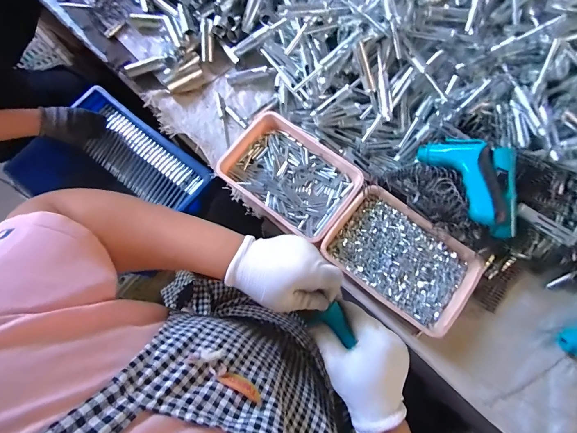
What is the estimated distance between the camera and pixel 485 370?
1.447ft

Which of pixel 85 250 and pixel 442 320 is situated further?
pixel 442 320

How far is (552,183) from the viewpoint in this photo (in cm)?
46.4

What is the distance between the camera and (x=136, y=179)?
0.783 metres

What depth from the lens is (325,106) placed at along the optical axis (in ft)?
1.659

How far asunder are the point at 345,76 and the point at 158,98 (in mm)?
329

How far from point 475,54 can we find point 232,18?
15.74 inches

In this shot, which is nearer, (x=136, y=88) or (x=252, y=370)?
(x=252, y=370)

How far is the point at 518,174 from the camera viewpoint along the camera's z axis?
1.395 feet

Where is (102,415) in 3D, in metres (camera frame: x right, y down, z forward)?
(-0.115, 0.123, 0.193)

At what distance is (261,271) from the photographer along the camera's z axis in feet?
1.045

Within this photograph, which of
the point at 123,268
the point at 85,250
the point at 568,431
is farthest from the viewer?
the point at 568,431

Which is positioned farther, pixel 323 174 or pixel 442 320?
pixel 323 174

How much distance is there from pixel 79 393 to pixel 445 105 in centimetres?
55.4

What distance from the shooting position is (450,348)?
44.7 centimetres

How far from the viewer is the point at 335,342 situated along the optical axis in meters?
0.344

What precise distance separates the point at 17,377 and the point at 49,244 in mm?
122

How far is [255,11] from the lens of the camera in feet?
1.746

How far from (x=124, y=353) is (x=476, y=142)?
468mm

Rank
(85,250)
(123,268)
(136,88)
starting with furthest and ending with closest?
1. (136,88)
2. (123,268)
3. (85,250)

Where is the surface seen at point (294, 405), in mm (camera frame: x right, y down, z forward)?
(6, 189, 312)

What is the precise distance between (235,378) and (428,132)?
440mm

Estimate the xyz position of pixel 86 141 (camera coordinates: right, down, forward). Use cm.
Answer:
(-49.5, -18.3, 76.3)
